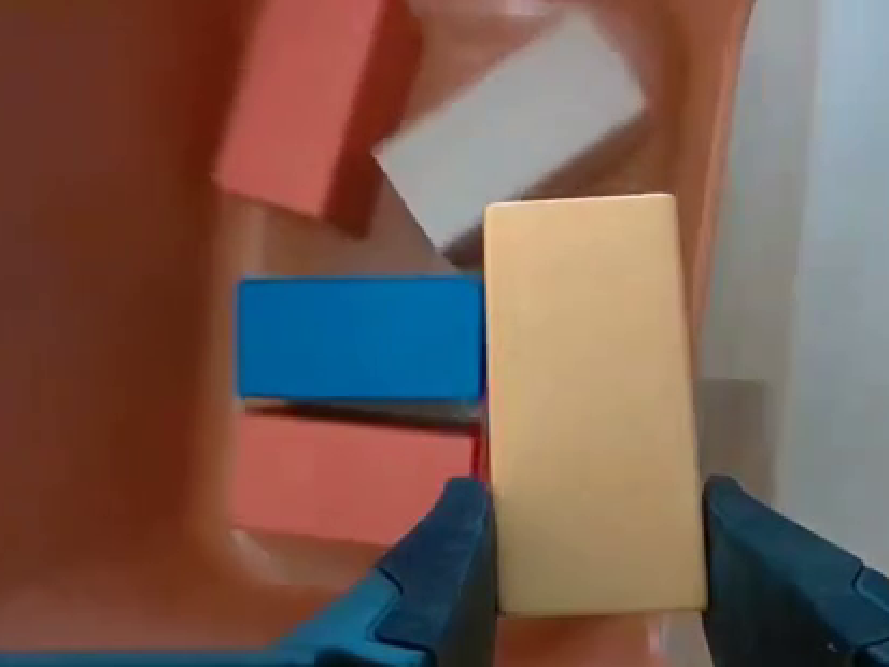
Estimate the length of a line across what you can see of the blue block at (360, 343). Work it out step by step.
True size ≈ 3.3 cm
Endpoints: (360, 276), (360, 403)
Size in pixels = 403 − 276 = 127 px
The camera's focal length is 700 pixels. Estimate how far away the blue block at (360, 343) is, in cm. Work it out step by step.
Depth = focal length × true size / size in pixels = 700 × 3.3 / 127 = 18.2 cm
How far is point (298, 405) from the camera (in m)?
0.196
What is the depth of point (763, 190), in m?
0.199
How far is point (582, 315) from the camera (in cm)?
10.4
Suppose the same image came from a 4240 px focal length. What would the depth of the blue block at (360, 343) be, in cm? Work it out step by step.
Depth = focal length × true size / size in pixels = 4240 × 3.3 / 127 = 110.2 cm
